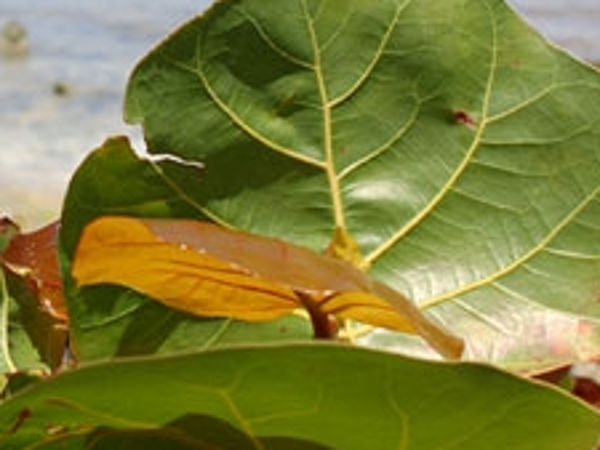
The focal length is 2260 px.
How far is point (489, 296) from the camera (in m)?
0.810
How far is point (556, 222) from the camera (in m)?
0.807
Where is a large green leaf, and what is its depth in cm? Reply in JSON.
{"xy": [404, 158], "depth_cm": 81.7}
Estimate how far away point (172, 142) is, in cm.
80.0
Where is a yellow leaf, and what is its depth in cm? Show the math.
Position in the image: (241, 275)
Endpoints: (78, 243), (460, 342)
Apparent size = sqrt((460 - 78)^2 + (342 - 243)^2) = 395 px
Physical size: about 12.8 cm
Depth = focal length * physical size / apparent size = 2260 * 12.8 / 395 = 73.2 cm
